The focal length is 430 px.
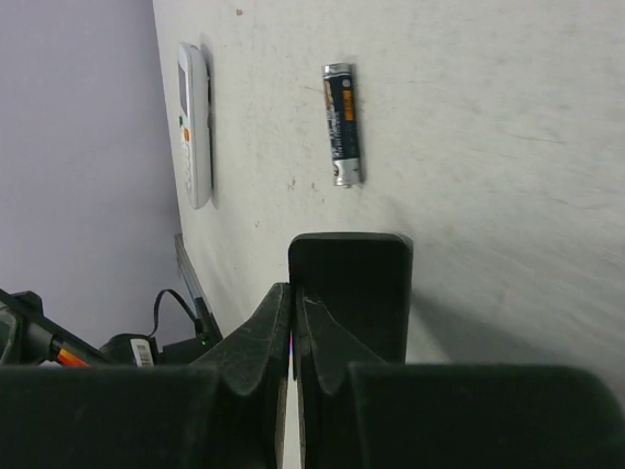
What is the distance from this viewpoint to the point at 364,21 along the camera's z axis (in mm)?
143

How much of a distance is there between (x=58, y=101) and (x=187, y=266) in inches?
12.08

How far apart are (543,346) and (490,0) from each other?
0.259ft

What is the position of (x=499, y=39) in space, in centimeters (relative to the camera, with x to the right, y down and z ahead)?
(4.1, -4.3, 9.7)

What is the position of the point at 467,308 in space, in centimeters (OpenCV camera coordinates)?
(4.3, 2.1, 12.1)

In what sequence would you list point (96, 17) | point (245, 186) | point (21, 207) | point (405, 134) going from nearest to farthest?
point (405, 134) < point (245, 186) < point (96, 17) < point (21, 207)

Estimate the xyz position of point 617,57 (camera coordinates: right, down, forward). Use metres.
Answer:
(0.053, -0.031, 0.076)

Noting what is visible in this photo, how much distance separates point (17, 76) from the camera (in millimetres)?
584

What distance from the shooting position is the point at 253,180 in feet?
0.947

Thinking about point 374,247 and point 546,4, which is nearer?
point 546,4

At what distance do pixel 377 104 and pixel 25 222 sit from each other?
0.700 metres

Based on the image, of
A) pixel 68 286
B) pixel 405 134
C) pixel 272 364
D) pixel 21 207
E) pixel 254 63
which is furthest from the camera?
pixel 68 286

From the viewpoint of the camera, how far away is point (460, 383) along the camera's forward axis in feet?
0.109

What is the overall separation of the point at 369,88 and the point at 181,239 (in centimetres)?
66.7

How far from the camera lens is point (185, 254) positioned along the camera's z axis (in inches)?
28.08

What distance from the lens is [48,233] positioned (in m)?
0.683

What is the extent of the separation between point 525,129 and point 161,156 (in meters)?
0.690

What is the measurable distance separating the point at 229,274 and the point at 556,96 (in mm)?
360

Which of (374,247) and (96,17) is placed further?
(96,17)

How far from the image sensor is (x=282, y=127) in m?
0.225

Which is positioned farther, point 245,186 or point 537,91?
point 245,186

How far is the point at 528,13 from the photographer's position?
0.295 feet

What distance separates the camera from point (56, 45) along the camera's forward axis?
58.9 centimetres
